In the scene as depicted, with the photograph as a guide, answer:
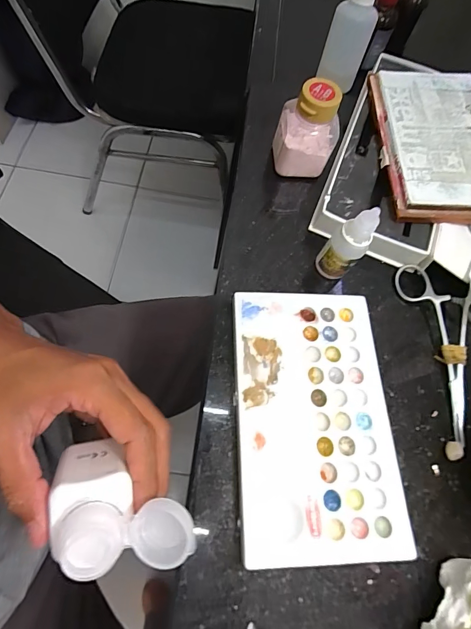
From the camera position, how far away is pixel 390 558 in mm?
220

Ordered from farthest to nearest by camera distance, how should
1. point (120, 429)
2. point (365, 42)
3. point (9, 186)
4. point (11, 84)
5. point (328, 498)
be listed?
1. point (9, 186)
2. point (11, 84)
3. point (365, 42)
4. point (328, 498)
5. point (120, 429)

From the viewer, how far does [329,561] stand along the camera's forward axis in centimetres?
21.5

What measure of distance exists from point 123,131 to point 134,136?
0.088ft

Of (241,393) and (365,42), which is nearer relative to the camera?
(241,393)

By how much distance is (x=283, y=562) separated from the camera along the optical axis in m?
0.213

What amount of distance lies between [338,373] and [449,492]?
0.310ft

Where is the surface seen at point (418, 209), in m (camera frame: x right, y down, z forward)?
(0.134, -0.079, 0.271)

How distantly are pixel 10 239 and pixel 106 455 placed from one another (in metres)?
0.544

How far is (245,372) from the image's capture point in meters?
0.242

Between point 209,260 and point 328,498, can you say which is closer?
point 328,498

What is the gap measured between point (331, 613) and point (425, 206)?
25.7 cm

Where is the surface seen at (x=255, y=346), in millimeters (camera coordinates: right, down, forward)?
(12, 19, 248)

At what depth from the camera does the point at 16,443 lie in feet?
0.665

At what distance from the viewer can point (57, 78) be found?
2.367 ft

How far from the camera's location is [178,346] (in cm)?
48.5

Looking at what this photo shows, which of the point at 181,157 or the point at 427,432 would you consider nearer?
the point at 427,432

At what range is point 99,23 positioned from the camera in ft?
3.281

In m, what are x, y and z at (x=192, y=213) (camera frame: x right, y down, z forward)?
(-0.143, -0.334, 1.183)

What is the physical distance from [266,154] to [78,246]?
111.5 cm

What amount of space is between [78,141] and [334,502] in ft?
4.661

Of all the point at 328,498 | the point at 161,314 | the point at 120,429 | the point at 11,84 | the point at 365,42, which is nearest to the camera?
the point at 120,429

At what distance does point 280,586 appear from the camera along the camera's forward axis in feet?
0.717
